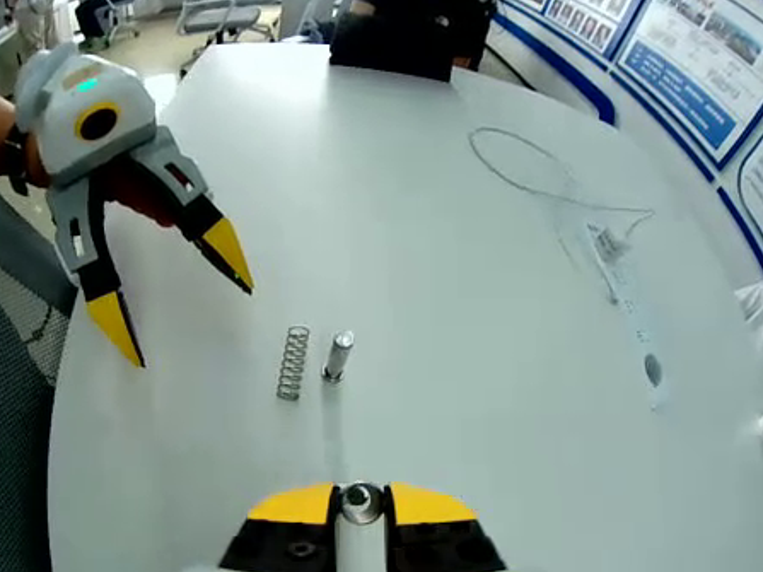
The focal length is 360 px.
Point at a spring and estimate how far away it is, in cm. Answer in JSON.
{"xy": [291, 379], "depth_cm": 24.4}
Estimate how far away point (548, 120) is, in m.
0.592
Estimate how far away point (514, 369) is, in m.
0.285
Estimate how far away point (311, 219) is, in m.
0.322
